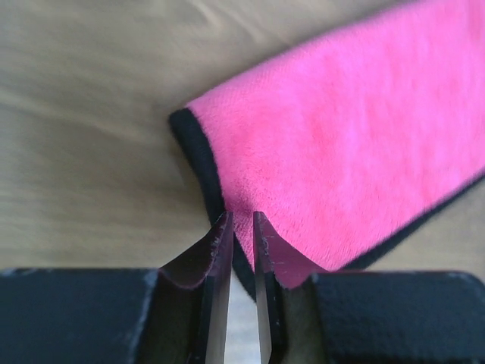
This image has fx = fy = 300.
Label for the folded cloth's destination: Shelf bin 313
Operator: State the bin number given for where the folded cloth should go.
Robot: Bin 313
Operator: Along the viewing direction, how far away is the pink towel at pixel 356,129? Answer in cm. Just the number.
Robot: 17.3
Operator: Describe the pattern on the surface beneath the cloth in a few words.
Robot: Blurry wood grain
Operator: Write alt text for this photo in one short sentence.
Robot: A dark gripper reaches the corner of a folded pink and black cloth on a wooden surface.
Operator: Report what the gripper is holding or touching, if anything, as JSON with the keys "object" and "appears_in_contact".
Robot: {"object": "folded pink cloth with a dark edge", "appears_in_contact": true}
